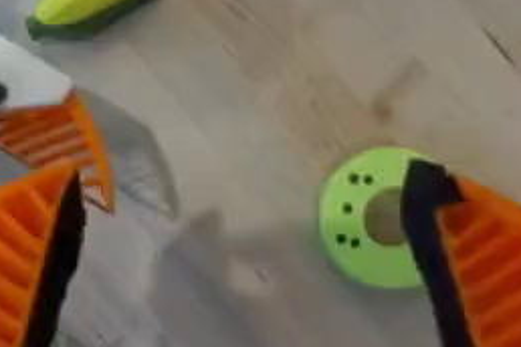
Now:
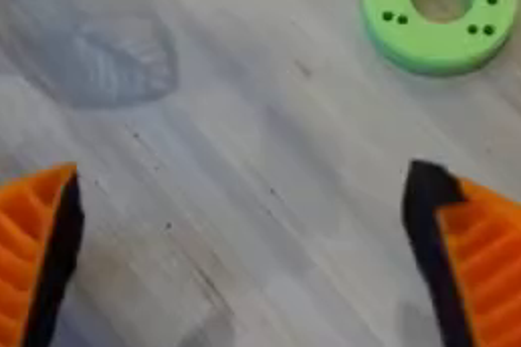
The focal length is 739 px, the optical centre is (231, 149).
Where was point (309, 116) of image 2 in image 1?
[266, 323]
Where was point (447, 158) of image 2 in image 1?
out of view
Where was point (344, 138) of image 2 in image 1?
[297, 346]
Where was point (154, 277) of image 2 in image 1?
out of view
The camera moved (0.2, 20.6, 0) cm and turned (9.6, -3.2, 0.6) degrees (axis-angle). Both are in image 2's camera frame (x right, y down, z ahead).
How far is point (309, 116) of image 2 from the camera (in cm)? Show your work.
Same point in image 1: (266, 323)
Lens distortion: small
With the camera's turn undone = (266, 323) rotated by (-9.6, 3.2, -0.6) degrees = (313, 461)
Parallax in y = 461 − 116 = 345 px
Pixels from centre = 461 − 149 = 312 px
Depth = (focal length × move down − pixels from centre × move ahead) / parallax = (739 × 20.6 − 312 × 0) / 345 = (15223.4 − 0) / 345 = 15223.4 / 345 = 44.1 cm
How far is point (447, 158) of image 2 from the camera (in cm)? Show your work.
Same point in image 1: out of view, so can't triangulate
Estimated depth ≈ 42.5 cm
